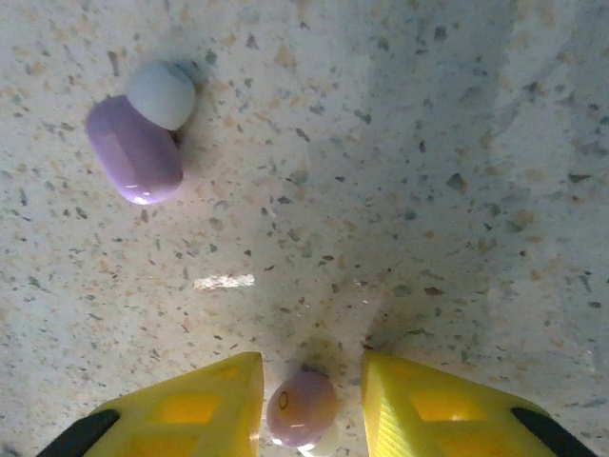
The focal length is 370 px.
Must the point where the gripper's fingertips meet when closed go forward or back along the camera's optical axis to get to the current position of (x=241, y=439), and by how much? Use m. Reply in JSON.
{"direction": "back", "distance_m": 0.026}

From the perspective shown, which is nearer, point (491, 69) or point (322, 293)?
point (491, 69)

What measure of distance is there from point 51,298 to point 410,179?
11.0 cm

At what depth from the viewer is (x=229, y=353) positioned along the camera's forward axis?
103mm

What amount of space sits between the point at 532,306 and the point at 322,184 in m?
0.050

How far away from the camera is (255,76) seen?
70mm

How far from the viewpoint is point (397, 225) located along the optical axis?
75 millimetres

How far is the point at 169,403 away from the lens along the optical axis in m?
0.070

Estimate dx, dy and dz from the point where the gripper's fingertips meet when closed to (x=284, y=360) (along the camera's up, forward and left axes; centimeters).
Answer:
(0.0, 0.6, 0.7)

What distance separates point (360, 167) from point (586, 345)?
2.36 inches

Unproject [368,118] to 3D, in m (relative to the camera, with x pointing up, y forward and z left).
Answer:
(0.021, 0.068, -0.011)

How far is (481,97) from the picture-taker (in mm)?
62

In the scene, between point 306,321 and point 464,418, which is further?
point 306,321

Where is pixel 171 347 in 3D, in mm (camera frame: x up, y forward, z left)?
(-33, 108, 39)

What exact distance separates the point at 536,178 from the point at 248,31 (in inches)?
2.26

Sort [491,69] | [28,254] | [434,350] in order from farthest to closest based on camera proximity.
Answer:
[28,254] → [434,350] → [491,69]

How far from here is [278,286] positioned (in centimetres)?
8.9

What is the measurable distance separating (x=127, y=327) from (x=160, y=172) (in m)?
0.060

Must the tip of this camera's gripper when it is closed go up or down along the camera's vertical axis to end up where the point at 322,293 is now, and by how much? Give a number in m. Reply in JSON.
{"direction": "up", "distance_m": 0.020}

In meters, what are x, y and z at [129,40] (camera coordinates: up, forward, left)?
(0.038, 0.072, 0.035)

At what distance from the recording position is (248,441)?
0.246 ft

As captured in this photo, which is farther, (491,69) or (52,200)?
(52,200)

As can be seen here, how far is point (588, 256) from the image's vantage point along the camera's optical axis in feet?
0.225

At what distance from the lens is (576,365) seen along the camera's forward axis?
0.079 m

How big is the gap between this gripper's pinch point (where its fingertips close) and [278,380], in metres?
0.015

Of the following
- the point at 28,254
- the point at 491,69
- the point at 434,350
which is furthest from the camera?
the point at 28,254

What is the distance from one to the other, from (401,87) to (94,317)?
10.6 centimetres
